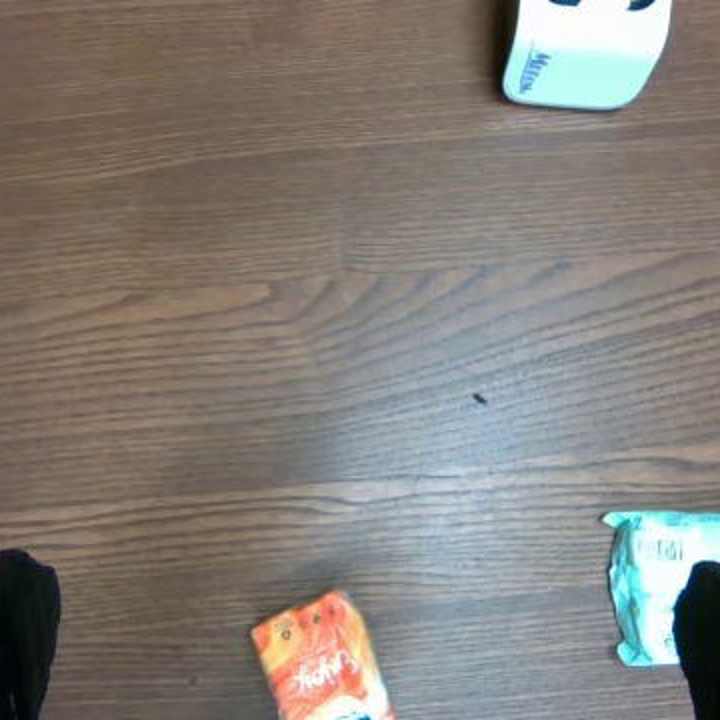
offset from gripper axis to the orange carton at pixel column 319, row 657: left 2.0cm; down 20.0cm
gap fingertips the scanner: 38.5cm
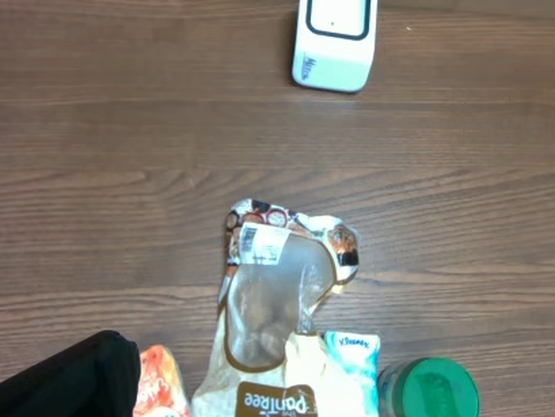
gap fingertips the crumpled snack bag at pixel column 272, row 296: 30.8cm
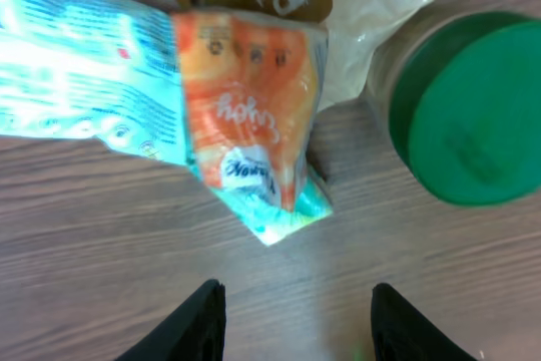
gap fingertips the orange packet at pixel column 251, row 110: 6.8cm
